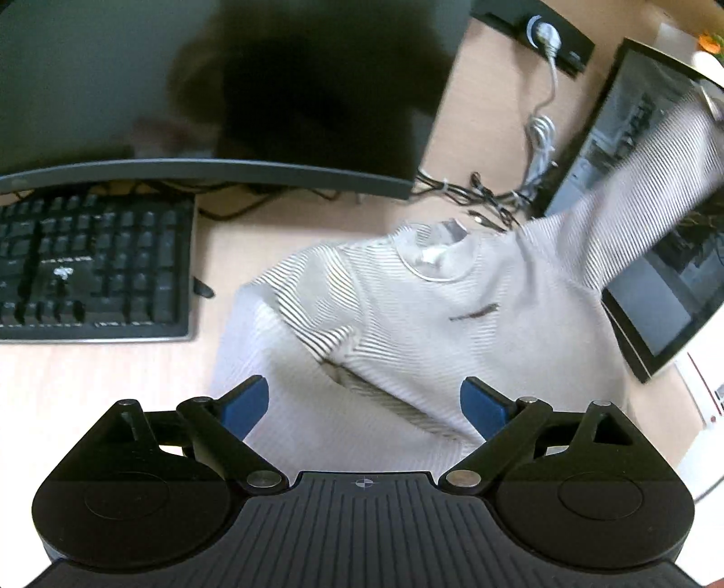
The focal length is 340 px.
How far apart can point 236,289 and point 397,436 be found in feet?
0.573

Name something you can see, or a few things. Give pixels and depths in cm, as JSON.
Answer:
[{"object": "black keyboard", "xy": [91, 267], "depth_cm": 19.1}, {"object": "large dark monitor", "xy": [226, 91], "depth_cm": 18.5}, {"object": "black power strip", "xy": [569, 46], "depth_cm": 36.0}]

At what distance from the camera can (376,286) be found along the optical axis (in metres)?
0.308

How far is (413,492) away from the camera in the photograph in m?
0.057

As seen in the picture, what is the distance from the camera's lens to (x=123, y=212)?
21.9cm

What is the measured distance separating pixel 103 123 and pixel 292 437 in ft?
0.838

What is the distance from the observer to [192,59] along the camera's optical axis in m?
0.160

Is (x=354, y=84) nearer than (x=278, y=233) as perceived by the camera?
Yes

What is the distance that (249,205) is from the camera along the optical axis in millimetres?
358

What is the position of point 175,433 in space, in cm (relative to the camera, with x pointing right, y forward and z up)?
(-5.3, 8.1, -3.9)

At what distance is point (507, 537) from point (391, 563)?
2.0cm

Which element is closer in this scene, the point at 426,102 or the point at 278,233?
the point at 426,102

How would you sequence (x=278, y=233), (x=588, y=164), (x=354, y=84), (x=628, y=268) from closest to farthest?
(x=354, y=84) → (x=278, y=233) → (x=628, y=268) → (x=588, y=164)

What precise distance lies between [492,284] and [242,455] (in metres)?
0.328

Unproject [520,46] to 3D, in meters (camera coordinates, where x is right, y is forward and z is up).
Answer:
(0.248, 0.375, 0.392)

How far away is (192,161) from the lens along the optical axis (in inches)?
8.27

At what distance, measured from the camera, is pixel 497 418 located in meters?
0.104

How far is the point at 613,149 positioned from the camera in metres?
0.416
